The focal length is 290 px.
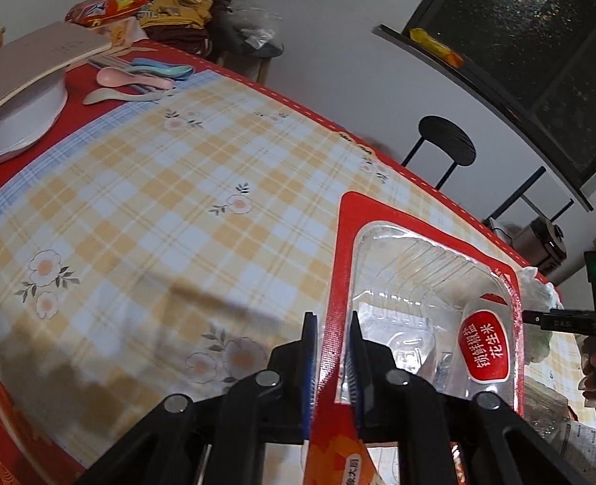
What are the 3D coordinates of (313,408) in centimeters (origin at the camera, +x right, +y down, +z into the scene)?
(0.4, 5.6, 8.8)

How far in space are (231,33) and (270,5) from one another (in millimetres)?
336

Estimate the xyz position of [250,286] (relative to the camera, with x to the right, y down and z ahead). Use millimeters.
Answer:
(-47, 42, 280)

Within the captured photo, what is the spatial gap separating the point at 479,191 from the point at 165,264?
1.53 metres

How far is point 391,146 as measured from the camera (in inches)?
50.46

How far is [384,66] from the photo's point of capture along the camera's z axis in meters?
1.02

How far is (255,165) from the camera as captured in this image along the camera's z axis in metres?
0.39

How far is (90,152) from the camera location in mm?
296

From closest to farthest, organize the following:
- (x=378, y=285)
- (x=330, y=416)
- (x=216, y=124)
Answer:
1. (x=330, y=416)
2. (x=378, y=285)
3. (x=216, y=124)

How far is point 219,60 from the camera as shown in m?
0.90

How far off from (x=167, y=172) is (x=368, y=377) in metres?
0.33

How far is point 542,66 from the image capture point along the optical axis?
0.83 meters

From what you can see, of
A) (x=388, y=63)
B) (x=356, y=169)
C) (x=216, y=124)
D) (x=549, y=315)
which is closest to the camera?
(x=549, y=315)

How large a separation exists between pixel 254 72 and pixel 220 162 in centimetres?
94.1

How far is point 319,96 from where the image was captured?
118.9cm

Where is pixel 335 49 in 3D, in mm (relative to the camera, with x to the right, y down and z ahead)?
(131, -795, 1023)

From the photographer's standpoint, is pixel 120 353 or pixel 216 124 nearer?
pixel 120 353

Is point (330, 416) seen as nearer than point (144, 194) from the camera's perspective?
Yes

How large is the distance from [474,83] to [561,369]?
1134 mm

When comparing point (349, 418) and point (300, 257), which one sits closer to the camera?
point (349, 418)

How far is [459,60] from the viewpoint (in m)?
0.91

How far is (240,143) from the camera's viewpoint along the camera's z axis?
409 mm

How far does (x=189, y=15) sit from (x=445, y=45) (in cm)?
98.8
